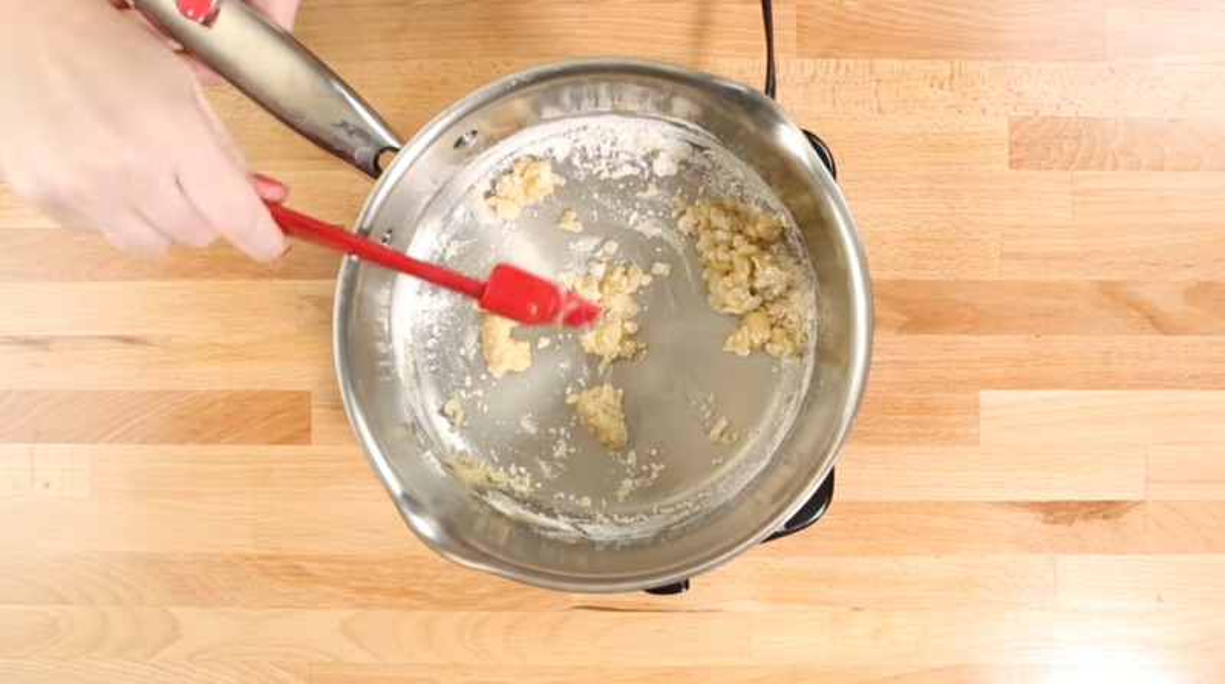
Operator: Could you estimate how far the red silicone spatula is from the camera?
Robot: 75.6 cm
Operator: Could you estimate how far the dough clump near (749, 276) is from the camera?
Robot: 82.4 cm
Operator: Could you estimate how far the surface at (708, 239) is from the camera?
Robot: 83.0 cm
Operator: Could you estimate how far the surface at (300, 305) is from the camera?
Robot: 87.3 cm
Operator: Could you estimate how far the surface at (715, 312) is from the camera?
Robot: 83.3 cm
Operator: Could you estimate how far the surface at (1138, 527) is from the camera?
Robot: 88.4 cm
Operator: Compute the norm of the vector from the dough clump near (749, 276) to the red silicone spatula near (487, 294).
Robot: 15.0 cm
